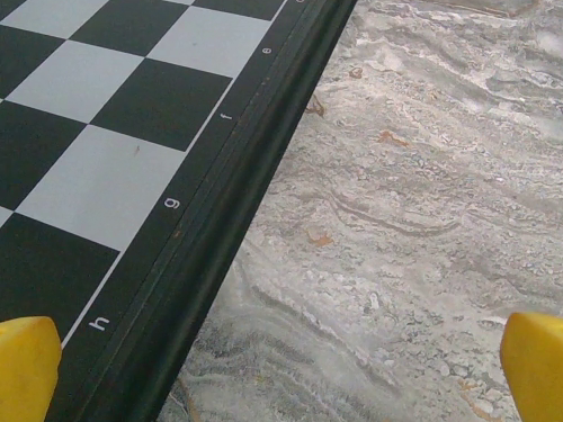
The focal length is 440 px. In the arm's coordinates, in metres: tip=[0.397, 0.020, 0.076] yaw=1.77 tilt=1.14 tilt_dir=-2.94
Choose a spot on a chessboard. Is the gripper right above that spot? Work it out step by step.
Chessboard: pixel (74, 73)
Going straight down, the gripper lands at: (282, 406)
Gap right in the picture ≈ -0.081 m
Gap up in the picture ≈ 0.112 m
Picture right, in the arm's axes = (cos(yaw), sin(yaw)) = (cos(1.77), sin(1.77)) = (-0.198, 0.980)
Picture up, in the arm's axes = (-sin(yaw), cos(yaw)) = (-0.980, -0.198)
Move = gap right × picture right + gap up × picture up = -0.081 × (-0.198, 0.980) + 0.112 × (-0.980, -0.198) = (-0.094, -0.102) m
Target = tip + move = (0.397, 0.020) + (-0.094, -0.102) = (0.303, -0.082) m
Distance to move = √((-0.094)² + (-0.102)²) = 0.139 m
Lined up (within 0.02 m)? 0.139 ≥ 0.02, so no
